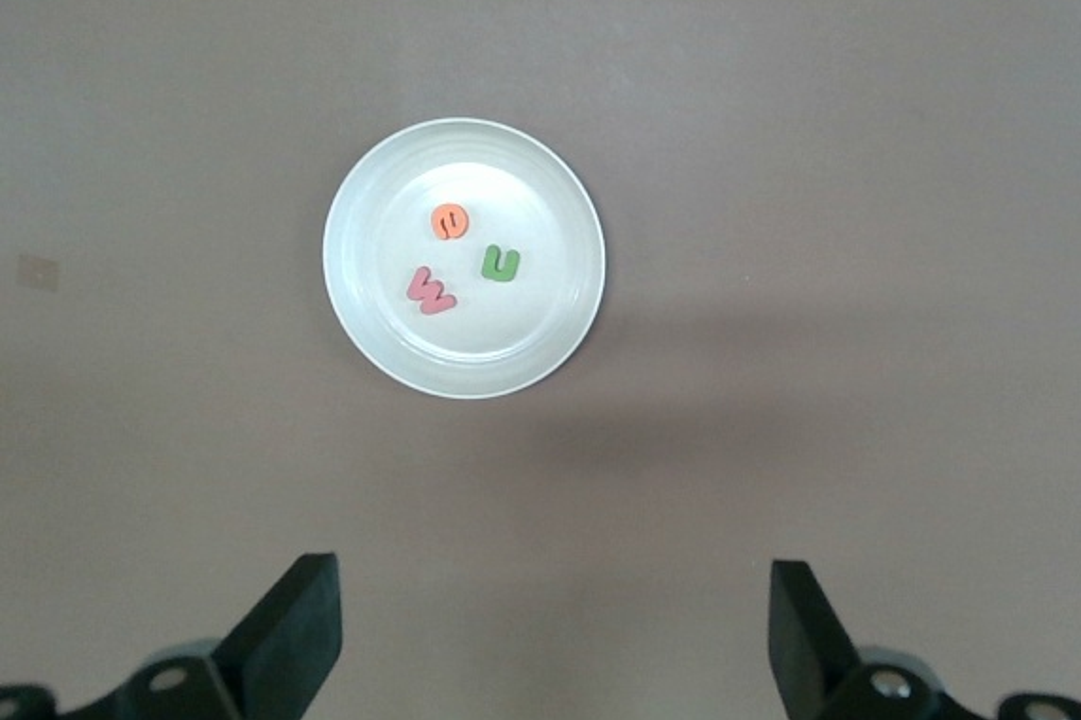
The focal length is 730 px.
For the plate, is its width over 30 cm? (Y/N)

N.

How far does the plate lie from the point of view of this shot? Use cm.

Approx. 52.9 cm.

